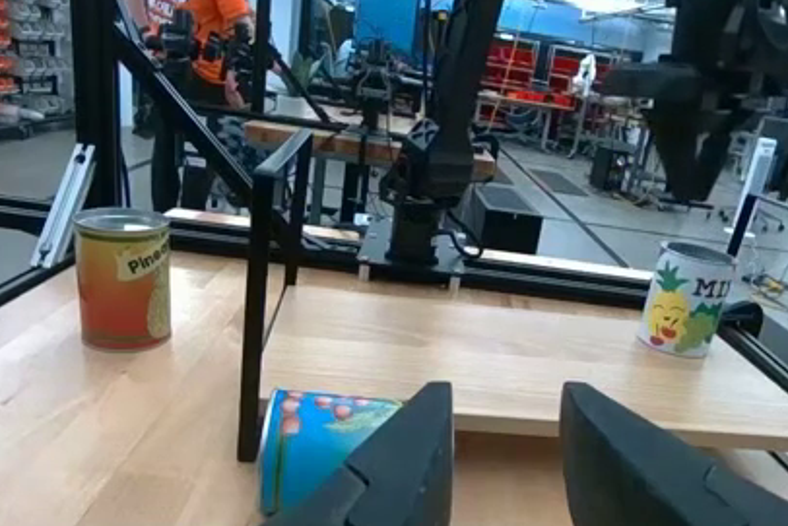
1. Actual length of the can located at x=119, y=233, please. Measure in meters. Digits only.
0.110
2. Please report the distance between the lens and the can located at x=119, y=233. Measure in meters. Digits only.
0.457
